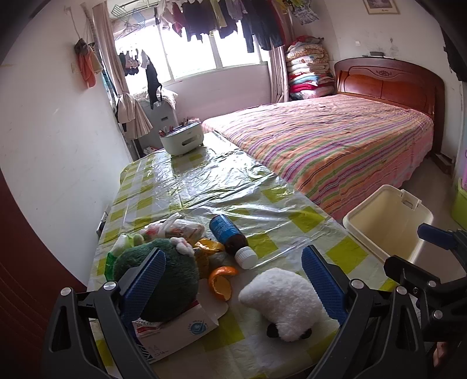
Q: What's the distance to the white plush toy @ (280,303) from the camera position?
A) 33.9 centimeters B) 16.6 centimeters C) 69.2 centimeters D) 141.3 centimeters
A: B)
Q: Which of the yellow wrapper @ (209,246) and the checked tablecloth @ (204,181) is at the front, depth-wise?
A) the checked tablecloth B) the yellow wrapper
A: B)
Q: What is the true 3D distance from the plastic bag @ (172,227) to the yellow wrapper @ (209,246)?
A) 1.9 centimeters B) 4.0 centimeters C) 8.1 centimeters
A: C)
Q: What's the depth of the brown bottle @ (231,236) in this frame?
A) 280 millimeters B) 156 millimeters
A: A)
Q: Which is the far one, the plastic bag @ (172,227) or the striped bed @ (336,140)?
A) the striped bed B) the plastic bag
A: A)
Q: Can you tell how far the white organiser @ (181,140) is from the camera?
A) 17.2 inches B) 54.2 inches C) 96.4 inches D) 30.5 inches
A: D)
